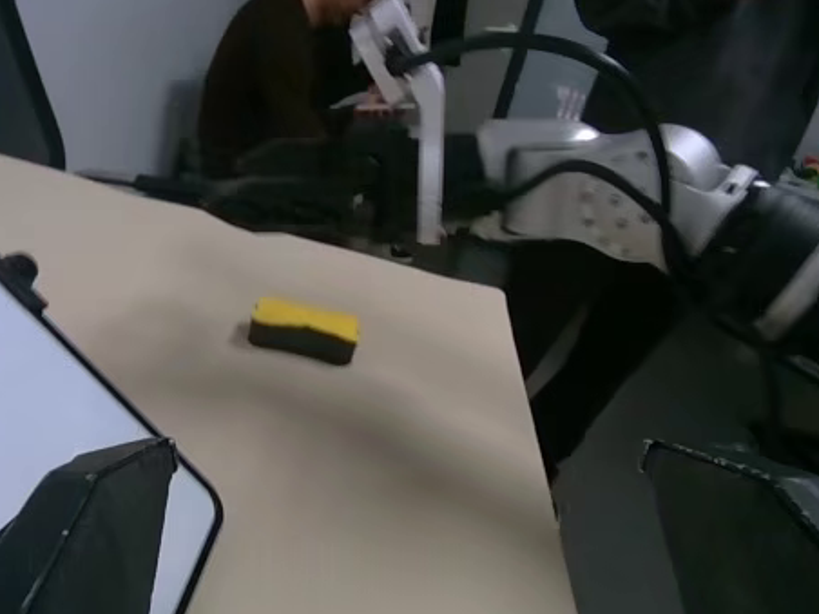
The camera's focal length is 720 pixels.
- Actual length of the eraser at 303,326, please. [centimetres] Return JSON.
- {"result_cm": 6.9}
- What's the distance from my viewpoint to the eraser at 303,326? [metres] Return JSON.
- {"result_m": 0.449}
